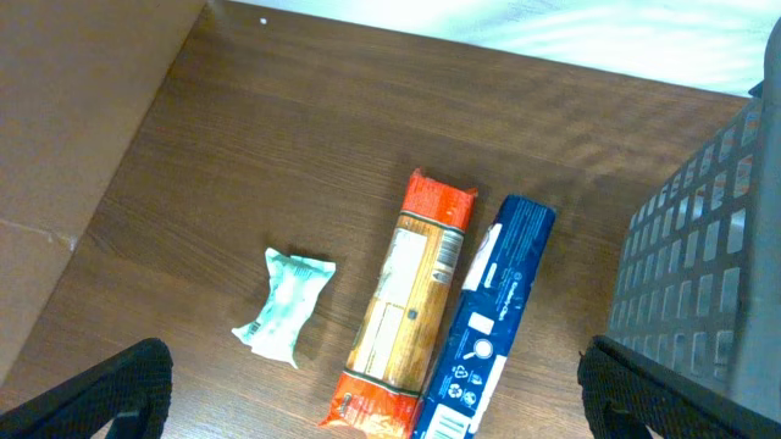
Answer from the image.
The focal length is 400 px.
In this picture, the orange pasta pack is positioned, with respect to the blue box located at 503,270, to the left.
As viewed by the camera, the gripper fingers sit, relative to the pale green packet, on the right.
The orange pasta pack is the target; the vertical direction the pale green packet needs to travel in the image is down.
